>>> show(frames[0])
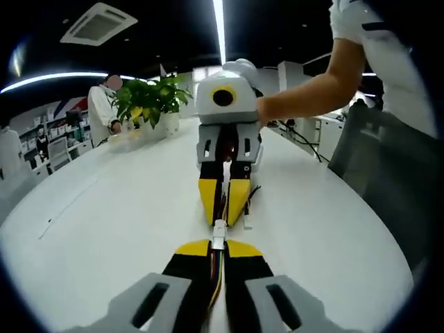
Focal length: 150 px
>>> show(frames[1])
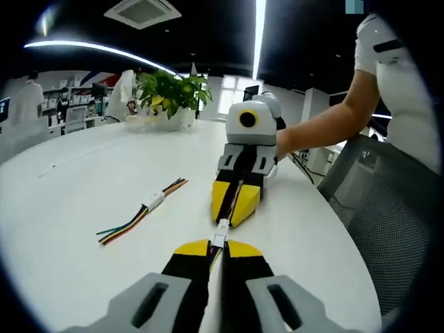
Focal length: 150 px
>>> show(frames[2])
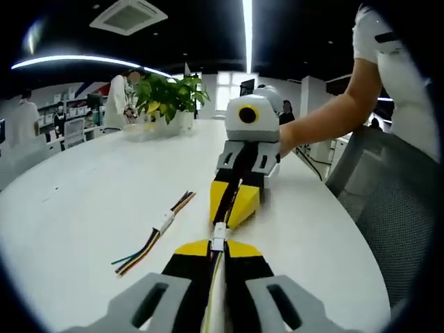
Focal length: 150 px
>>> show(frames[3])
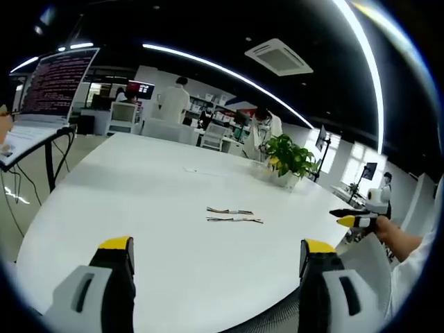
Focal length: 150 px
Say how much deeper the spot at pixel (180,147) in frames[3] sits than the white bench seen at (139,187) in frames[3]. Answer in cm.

66.6

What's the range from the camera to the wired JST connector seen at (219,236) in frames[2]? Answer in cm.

13.0

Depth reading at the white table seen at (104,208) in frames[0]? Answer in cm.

18.6

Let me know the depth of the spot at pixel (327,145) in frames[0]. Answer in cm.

220.5

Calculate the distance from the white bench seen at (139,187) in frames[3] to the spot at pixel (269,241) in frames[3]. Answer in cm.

39.9

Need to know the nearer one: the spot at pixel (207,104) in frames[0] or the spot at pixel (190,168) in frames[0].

spot at pixel (207,104) in frames[0]

